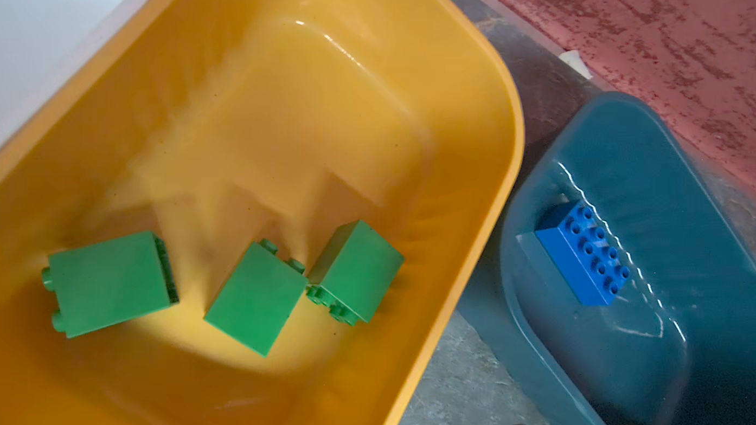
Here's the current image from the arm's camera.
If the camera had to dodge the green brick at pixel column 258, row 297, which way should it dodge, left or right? right
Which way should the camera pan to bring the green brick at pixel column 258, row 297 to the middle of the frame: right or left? left
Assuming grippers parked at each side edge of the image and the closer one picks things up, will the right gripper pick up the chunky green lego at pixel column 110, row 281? no
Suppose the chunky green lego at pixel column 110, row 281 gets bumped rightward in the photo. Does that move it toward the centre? yes
